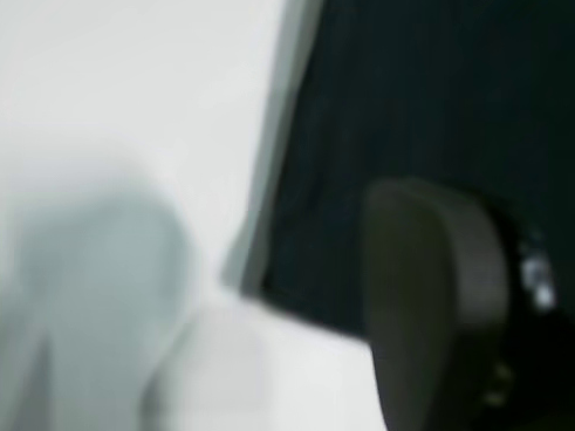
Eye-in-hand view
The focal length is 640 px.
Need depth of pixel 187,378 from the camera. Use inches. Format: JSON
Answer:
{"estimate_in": 6.0}
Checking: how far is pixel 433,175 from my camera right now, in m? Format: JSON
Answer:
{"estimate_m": 0.186}
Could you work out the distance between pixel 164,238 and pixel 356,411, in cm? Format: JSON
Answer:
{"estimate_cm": 6.4}
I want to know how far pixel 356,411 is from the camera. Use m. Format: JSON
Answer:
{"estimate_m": 0.158}
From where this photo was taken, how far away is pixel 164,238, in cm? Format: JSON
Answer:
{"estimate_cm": 16.4}
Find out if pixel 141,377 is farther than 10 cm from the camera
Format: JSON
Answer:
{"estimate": true}
